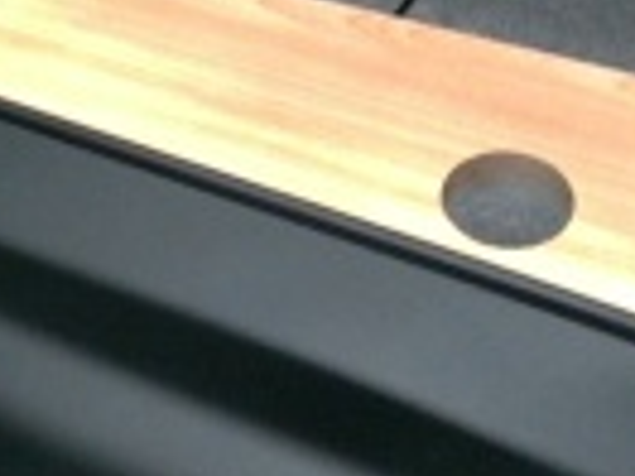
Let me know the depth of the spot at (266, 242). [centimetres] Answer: 35.0
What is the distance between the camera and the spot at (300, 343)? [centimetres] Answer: 32.5
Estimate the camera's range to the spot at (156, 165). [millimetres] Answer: 370
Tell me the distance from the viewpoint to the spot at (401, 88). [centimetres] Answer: 40.9
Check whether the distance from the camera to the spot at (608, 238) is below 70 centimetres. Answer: Yes.
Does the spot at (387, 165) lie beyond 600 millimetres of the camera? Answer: No.
